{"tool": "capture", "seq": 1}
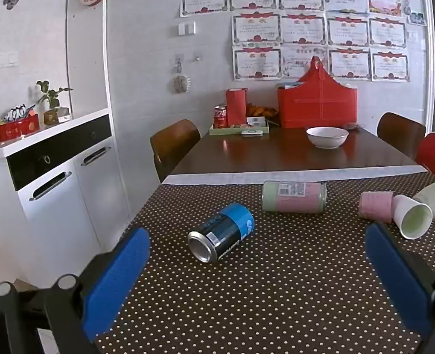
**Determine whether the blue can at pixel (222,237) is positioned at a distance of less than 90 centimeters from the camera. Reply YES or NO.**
YES.

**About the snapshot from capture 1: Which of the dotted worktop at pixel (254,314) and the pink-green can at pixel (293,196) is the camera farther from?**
The pink-green can.

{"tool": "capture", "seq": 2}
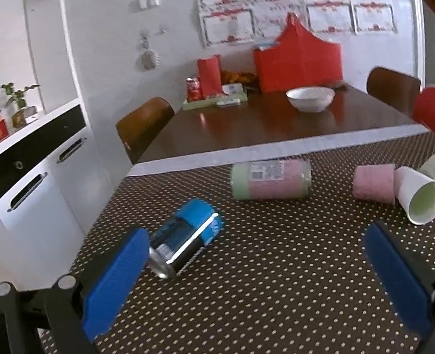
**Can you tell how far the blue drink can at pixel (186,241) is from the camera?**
34.5 centimeters.

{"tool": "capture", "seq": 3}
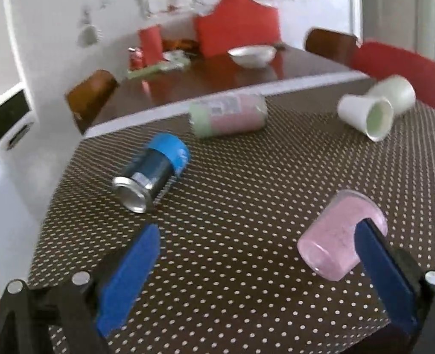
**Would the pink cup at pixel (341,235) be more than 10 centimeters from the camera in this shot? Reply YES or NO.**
YES.

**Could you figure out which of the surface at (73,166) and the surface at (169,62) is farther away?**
The surface at (169,62).

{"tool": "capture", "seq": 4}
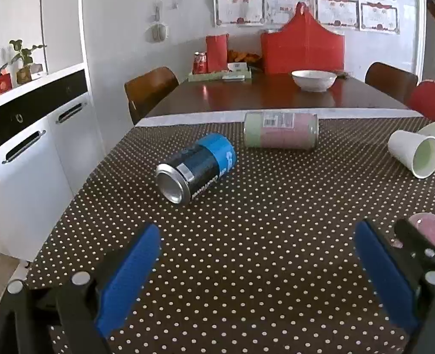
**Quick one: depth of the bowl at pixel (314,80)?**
83.2 centimeters.

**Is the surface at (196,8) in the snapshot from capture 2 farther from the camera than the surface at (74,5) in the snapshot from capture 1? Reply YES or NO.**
NO.

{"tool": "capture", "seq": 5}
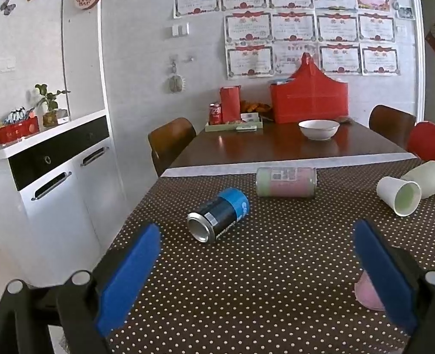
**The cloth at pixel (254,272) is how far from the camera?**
39.4 centimeters.

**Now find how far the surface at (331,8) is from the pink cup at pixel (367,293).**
159.3 centimeters.

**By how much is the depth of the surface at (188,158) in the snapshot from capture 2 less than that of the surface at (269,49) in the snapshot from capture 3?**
22.4 centimeters.

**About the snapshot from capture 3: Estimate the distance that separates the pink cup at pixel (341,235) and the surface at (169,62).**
113.5 centimeters.

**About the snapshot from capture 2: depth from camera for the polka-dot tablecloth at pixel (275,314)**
27.4 centimeters.

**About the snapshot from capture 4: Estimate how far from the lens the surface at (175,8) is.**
124.8 centimeters.

